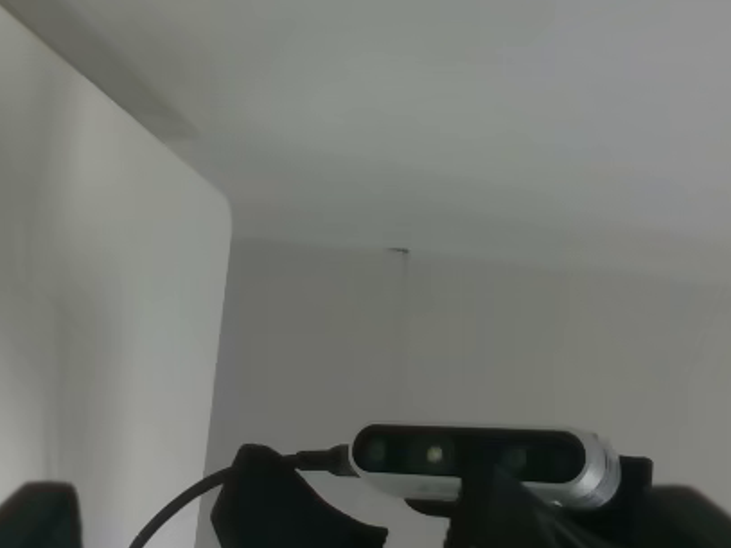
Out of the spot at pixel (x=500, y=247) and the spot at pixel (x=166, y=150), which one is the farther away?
the spot at pixel (x=500, y=247)

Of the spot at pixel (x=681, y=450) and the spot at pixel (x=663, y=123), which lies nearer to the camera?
the spot at pixel (x=663, y=123)

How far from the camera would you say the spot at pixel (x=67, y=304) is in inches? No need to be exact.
20 in

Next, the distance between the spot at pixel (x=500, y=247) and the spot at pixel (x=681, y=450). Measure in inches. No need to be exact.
8 in

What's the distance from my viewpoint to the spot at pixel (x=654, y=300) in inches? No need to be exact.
35 in

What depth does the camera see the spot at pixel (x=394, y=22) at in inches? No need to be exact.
19 in

